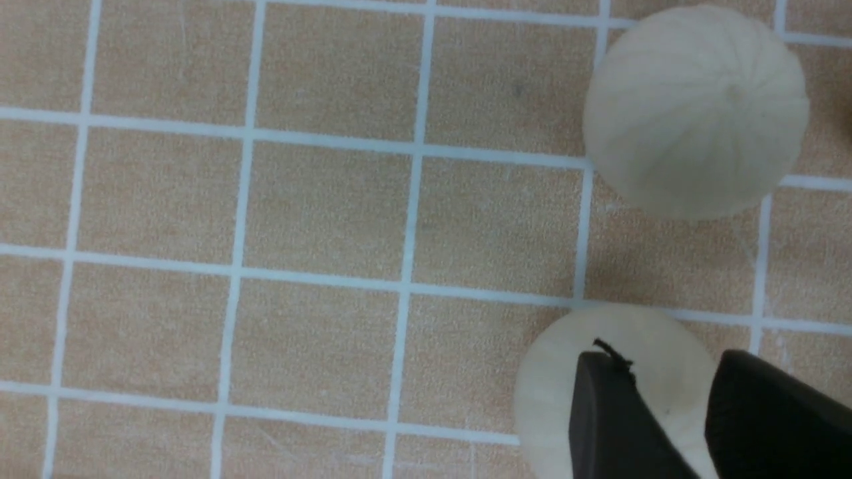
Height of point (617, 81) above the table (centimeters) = 2.7
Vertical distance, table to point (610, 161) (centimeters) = 2.2
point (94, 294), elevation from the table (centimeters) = 0.0
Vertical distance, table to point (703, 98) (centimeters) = 3.7
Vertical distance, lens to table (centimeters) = 16.8
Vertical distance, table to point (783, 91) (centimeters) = 3.5
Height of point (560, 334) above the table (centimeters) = 1.8
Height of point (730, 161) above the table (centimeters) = 3.3
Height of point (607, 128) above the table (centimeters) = 2.5
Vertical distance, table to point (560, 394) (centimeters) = 2.6
